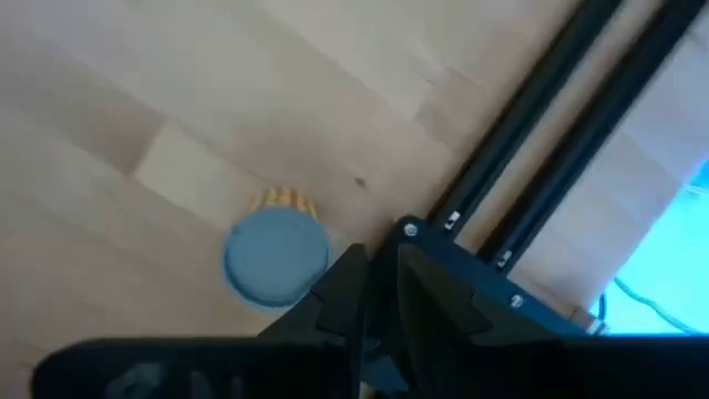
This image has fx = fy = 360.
Query: Where along the depth axis is the point at column 304, row 292, counting from the camera, in metres?
Result: 0.216 meters.
Query: How far is the point at column 543, row 101 from where the picture was taken, in metres?
Result: 0.259 meters.
Query: I want to know how far the point at column 327, row 37 is from the camera. Use metres.
Result: 0.241 meters.
Query: How far away from the viewer does the point at column 151, row 241 sit, in metres?
Result: 0.253 meters.
Query: Distance, the point at column 197, row 45 to the point at column 543, row 101, in metres?
Result: 0.244 meters.
Query: How far off is the point at column 197, row 45 from whoever took this picture, in metres?
Result: 0.231 meters.
Query: Need depth of the point at column 165, row 235 from the camera. Use metres.
Result: 0.253 meters.
Query: How far is the point at column 183, row 263 from me, looking through this camera, in metres?
Result: 0.259 meters.
